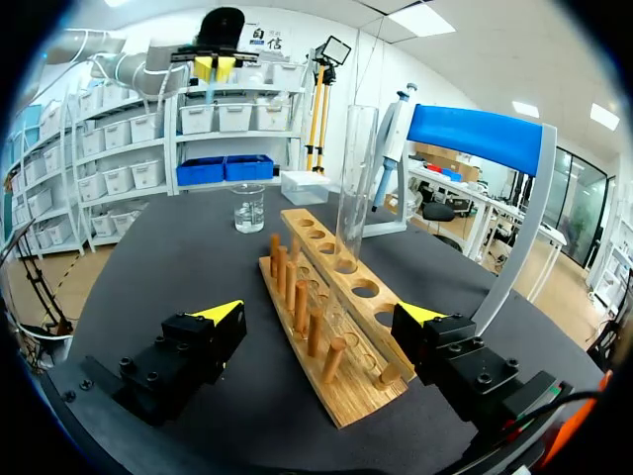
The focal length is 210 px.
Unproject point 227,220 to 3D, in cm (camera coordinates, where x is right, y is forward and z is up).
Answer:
(-20.6, 43.3, 2.4)

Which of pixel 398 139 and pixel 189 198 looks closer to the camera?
pixel 398 139

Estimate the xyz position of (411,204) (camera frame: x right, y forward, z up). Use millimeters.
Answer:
(1238, 2632, 363)

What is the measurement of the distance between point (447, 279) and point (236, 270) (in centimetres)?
33.6

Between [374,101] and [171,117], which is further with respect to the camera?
[374,101]

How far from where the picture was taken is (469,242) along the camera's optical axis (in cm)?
148.2

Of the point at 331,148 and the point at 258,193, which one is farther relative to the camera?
the point at 331,148

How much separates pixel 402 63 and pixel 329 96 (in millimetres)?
1488

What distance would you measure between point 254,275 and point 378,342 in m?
0.212

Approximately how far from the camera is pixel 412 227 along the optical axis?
481 millimetres

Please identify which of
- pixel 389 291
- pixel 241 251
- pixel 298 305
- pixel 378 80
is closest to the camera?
pixel 389 291

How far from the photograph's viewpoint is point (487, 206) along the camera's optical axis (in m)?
1.307

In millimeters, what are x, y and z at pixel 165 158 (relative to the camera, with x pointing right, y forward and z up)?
(-1280, 1296, 596)

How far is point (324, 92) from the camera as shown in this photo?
5.603 ft

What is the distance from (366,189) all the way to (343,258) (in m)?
0.058

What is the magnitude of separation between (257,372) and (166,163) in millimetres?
1828

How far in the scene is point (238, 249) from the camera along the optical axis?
1.089 feet

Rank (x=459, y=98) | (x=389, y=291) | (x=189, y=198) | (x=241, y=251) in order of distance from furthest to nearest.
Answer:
(x=459, y=98) > (x=189, y=198) > (x=241, y=251) > (x=389, y=291)

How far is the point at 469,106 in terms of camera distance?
3.209m

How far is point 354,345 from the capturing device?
0.175 meters

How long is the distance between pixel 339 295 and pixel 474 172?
3.697m

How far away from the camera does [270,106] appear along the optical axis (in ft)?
4.699

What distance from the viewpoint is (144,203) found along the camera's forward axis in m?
1.506
